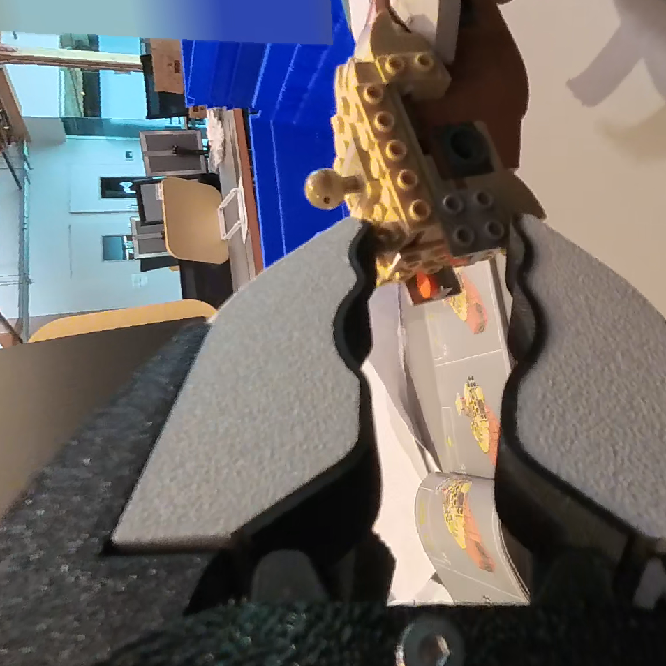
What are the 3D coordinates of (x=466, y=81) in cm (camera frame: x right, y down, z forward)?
(3.9, -7.3, 15.1)

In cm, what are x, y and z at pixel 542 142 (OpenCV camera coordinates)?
(12.2, -11.2, 30.2)

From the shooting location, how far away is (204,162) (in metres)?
3.238

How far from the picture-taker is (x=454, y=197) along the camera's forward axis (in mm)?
128

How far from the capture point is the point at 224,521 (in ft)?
0.228

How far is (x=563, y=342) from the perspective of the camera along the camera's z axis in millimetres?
84

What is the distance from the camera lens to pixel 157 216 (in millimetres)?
2912

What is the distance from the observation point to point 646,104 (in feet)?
0.738

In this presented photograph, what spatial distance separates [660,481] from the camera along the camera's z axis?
0.064 m

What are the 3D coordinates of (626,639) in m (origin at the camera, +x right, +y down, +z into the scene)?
(0.026, 0.027, 0.049)

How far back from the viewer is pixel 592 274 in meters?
0.097

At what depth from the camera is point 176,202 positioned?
2249 mm
